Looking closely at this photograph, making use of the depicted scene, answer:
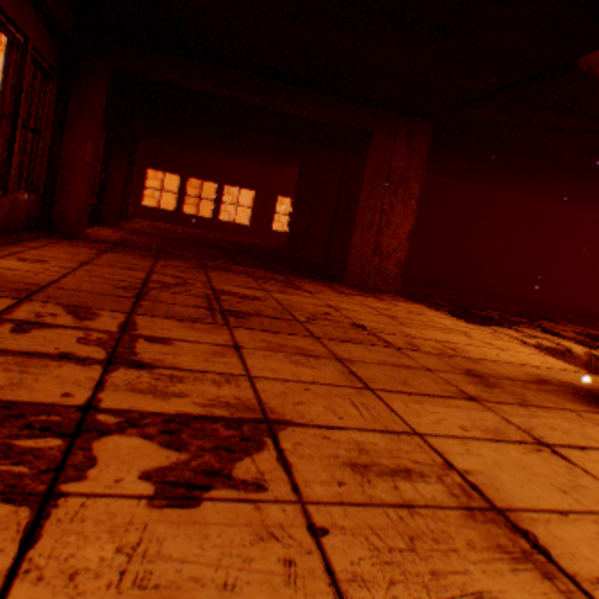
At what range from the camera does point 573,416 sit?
107 inches

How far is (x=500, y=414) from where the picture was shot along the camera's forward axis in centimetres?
253

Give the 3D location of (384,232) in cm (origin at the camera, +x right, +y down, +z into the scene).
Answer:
(135, -104, 868)

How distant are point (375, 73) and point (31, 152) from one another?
4456 mm

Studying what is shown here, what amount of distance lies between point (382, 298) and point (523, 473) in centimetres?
553

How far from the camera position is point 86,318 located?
123 inches

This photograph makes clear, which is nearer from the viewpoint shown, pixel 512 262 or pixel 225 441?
pixel 225 441

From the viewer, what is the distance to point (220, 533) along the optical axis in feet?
4.02

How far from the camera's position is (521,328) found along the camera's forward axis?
7.41 m

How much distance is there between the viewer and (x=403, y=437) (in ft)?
6.58

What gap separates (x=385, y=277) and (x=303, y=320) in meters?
4.67

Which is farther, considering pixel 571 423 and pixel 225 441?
pixel 571 423

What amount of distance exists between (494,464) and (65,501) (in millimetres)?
1306

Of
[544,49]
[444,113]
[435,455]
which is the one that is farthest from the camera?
[444,113]

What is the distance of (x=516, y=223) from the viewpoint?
1454cm

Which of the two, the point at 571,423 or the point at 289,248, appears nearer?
the point at 571,423

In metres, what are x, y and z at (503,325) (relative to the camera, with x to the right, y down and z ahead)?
(2.82, 0.35, 7.53)

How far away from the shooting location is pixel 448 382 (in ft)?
9.91

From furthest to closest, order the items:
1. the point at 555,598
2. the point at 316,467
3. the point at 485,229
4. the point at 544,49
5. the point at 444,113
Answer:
the point at 485,229 → the point at 444,113 → the point at 544,49 → the point at 316,467 → the point at 555,598

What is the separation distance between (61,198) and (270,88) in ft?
10.3

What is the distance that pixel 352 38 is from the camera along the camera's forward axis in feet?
18.5

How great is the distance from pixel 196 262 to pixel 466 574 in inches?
265

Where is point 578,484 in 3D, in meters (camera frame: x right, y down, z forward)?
(0.93, 0.61, 1.81)
